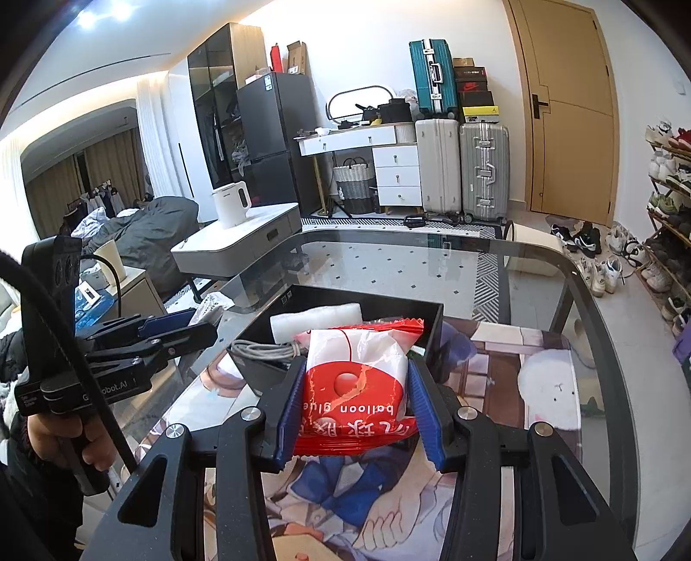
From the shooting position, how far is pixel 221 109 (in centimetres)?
201.4

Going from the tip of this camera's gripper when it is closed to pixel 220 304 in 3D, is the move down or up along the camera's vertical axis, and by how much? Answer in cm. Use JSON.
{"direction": "up", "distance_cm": 3.2}

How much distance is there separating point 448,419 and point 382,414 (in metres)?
0.030

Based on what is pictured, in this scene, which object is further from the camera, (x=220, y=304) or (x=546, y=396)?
(x=546, y=396)

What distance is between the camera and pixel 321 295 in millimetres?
298

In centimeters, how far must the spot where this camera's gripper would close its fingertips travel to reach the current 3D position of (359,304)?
14.7

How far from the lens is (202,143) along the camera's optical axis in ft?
7.528

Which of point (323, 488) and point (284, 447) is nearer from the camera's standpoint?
point (284, 447)

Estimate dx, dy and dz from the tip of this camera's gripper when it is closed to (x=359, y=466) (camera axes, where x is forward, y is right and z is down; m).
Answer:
(0.065, 0.000, 0.106)

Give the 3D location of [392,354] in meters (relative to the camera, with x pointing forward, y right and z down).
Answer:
(0.115, 0.015, 0.024)

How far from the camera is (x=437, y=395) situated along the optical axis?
3.46 inches

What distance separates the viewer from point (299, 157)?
6.843 feet

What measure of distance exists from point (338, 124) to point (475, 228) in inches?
54.70

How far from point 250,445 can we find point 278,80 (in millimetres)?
2558

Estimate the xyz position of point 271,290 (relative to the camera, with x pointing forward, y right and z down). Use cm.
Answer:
(47.4, -16.1, -1.6)

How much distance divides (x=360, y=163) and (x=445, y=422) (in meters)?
2.195

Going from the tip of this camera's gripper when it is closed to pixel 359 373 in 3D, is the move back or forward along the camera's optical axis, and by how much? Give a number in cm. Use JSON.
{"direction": "back", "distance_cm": 2.0}

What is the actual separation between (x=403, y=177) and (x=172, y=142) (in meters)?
3.079

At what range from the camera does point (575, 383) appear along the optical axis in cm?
20.9

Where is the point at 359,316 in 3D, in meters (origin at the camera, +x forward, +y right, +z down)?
(0.267, 0.001, 0.018)

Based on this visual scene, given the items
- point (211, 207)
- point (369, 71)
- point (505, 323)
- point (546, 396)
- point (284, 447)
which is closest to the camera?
point (284, 447)

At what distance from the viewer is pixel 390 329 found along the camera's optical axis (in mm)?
124

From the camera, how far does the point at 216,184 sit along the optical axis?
2.579 metres

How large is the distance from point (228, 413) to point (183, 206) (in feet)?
6.549

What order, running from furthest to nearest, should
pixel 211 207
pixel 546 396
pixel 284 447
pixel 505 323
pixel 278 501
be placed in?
pixel 211 207, pixel 505 323, pixel 546 396, pixel 278 501, pixel 284 447

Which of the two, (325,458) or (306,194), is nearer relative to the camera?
(325,458)

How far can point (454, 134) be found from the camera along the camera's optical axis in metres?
1.452
